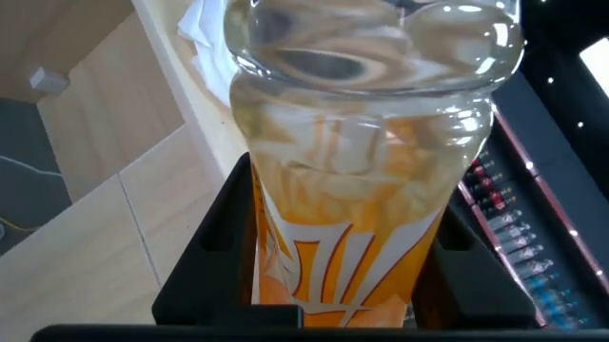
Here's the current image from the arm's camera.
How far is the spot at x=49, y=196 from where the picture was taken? 1105 mm.
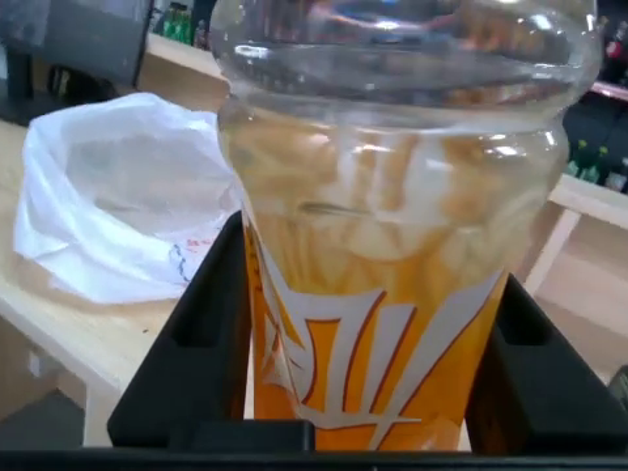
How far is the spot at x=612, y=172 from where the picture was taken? 1708 mm.
